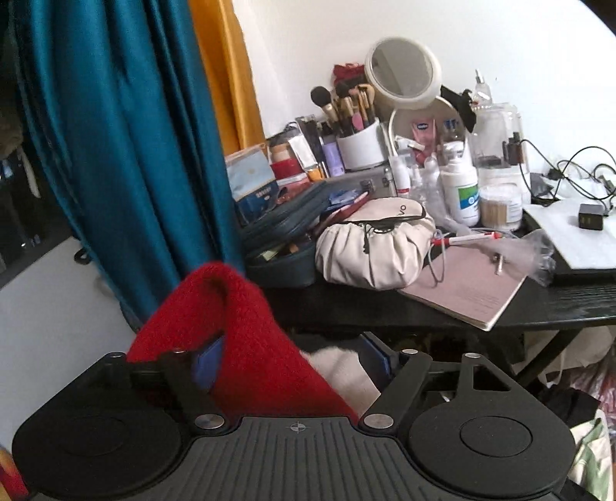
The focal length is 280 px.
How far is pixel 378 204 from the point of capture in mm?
531

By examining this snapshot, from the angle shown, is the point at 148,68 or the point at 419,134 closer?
the point at 148,68

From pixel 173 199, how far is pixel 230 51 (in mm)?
438

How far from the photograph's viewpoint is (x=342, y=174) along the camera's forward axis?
709 millimetres

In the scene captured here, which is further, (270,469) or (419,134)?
(419,134)

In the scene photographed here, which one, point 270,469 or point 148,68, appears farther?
point 148,68

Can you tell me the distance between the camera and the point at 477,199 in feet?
1.732

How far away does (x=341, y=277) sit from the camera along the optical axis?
495 mm

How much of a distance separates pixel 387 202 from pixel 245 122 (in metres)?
0.406

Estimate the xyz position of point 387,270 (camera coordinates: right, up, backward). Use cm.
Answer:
(14.9, 0.3, -43.2)

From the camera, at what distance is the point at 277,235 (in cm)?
54.7

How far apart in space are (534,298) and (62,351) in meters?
1.986

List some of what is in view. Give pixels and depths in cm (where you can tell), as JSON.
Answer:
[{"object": "red sweater", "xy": [239, 332]}, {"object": "teal curtain", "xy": [116, 147], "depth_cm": 35.5}, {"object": "notebook", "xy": [470, 289], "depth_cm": 37.7}, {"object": "white cup", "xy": [358, 147], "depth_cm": 64.2}, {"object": "round mirror", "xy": [404, 73]}, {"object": "cream pouch", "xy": [374, 247], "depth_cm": 44.5}]

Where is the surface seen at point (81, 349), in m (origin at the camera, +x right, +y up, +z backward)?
(-1.269, -0.464, -1.373)

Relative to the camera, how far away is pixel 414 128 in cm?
64.5

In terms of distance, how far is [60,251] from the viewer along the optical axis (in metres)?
1.281

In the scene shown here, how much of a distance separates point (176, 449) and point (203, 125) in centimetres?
52.4

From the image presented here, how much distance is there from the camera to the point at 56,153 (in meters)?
0.330
